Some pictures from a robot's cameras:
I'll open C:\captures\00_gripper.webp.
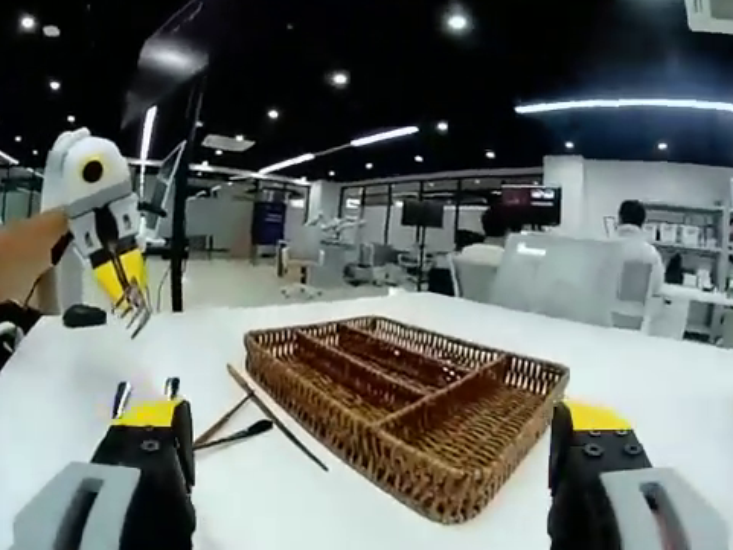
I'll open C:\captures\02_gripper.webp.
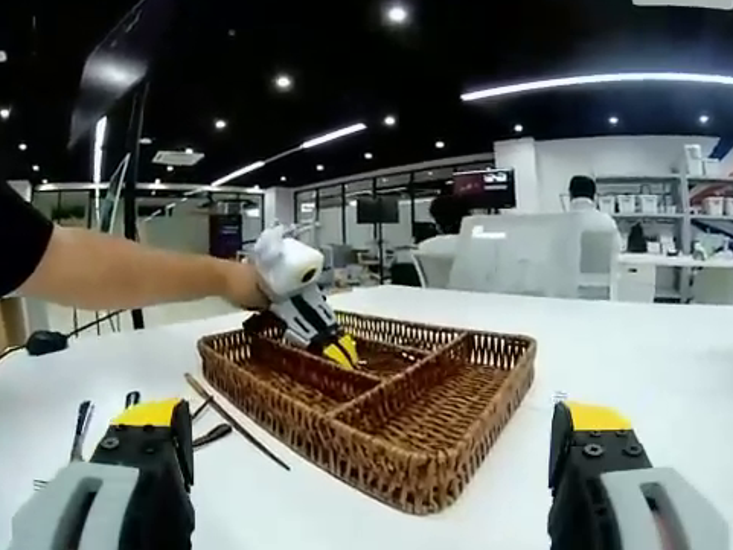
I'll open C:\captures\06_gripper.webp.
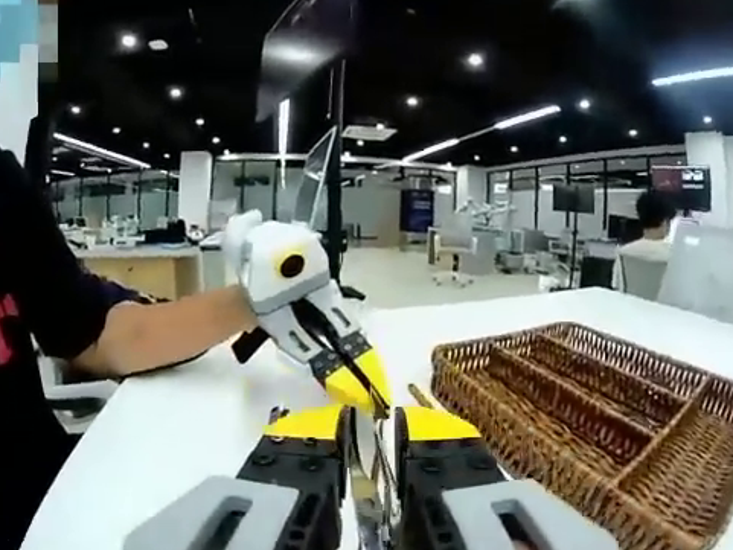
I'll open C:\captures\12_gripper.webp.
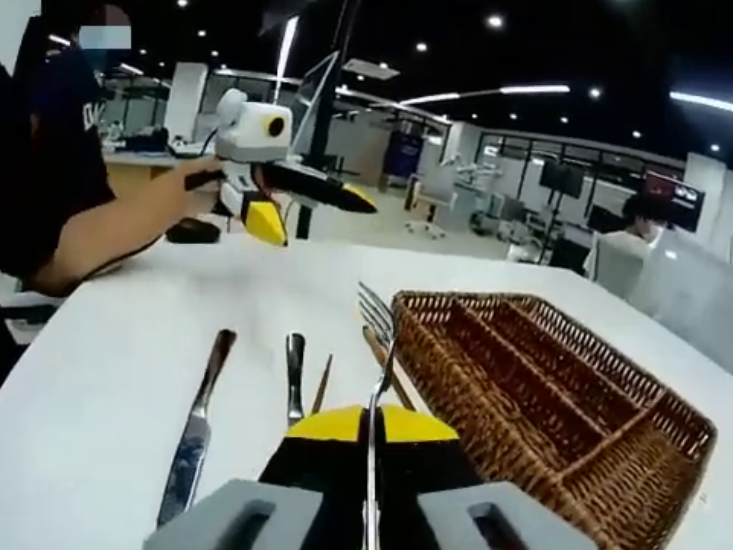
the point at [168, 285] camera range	0.34 m.
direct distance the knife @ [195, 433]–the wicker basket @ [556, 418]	0.28 m.
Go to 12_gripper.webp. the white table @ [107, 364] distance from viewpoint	0.20 m.
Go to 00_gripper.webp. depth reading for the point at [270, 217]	5.45 m.
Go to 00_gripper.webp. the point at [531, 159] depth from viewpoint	4.73 m.
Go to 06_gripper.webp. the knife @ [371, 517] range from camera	0.18 m.
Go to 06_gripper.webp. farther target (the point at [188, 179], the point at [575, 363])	The point at [188, 179].
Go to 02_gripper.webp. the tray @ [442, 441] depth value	0.24 m.
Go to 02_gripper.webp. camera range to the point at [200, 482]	0.19 m.
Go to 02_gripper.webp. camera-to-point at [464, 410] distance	0.29 m.
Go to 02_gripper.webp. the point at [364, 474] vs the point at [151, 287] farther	The point at [151, 287].
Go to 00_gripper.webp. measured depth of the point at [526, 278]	1.00 m.
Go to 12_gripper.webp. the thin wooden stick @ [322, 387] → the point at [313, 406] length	0.02 m.
